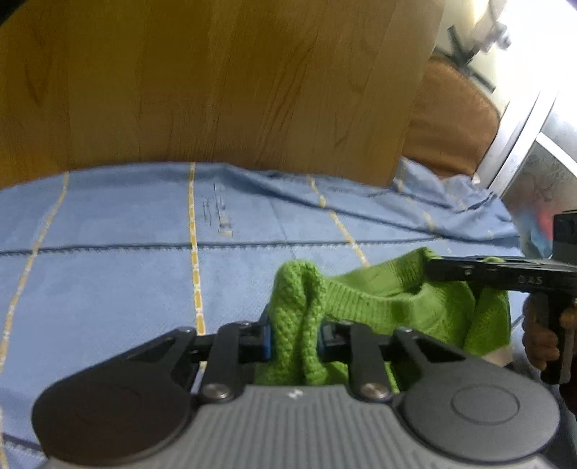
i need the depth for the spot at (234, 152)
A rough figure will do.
31 cm

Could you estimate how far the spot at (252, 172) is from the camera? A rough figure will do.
33 cm

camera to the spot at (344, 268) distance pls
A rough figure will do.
24 cm

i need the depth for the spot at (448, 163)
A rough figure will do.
46 cm

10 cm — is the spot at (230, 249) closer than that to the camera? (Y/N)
N

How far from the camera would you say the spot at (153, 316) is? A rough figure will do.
16 cm

